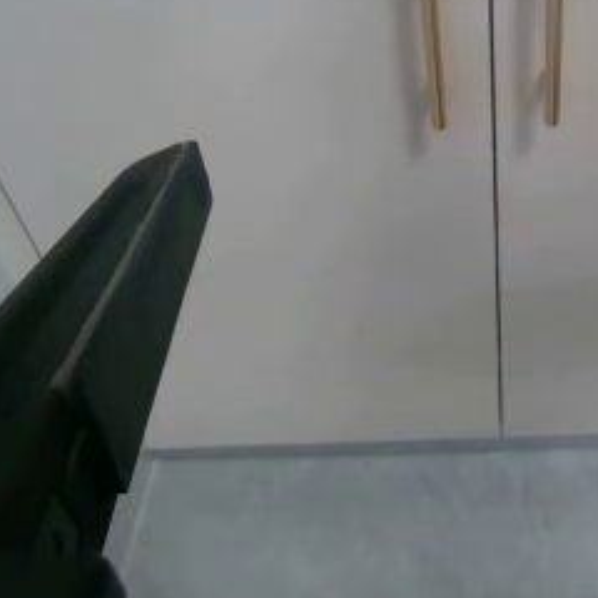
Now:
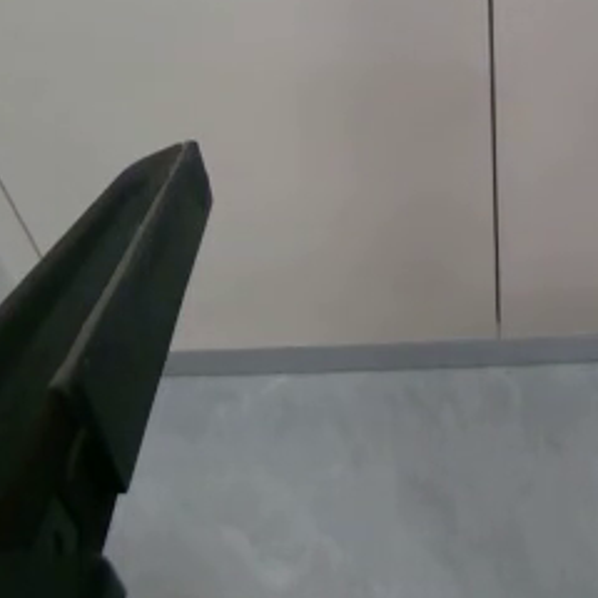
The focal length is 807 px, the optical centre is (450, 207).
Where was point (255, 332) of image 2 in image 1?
[287, 434]
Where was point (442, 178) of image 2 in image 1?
[452, 319]
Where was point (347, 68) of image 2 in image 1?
[373, 242]
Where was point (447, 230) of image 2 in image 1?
[456, 356]
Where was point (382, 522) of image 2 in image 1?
[399, 597]
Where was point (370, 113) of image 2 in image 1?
[391, 273]
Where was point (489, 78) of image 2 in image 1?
[493, 248]
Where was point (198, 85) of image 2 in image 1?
[246, 255]
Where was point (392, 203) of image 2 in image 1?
[409, 337]
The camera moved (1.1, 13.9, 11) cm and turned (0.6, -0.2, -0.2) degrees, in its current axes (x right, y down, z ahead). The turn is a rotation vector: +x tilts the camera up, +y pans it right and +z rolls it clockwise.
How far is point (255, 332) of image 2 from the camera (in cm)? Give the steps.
Match in image 1: (287, 434)
Lens distortion: small
Corrected for the turn = (287, 434) rotated by (-0.6, 0.2, 0.2) degrees = (289, 442)
Disparity in y = 442 - 332 = 110 px
Pixels from centre = 442 - 207 = 235 px
Depth = (focal length * move down - pixels from centre * move ahead) / disparity = (807 * 13.9 - 235 * 11) / 110 = (11217.3 - 2585) / 110 = 8632.3 / 110 = 78.5 cm
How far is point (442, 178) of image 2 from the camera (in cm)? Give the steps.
Match in image 1: (452, 319)
Lens distortion: small
Corrected for the turn = (452, 319) rotated by (-0.6, 0.2, 0.2) degrees = (454, 328)
Disparity in y = 328 - 178 = 150 px
Pixels from centre = 328 - 207 = 121 px
Depth = (focal length * move down - pixels from centre * move ahead) / disparity = (807 * 13.9 - 121 * 11) / 150 = (11217.3 - 1331) / 150 = 9886.3 / 150 = 65.9 cm
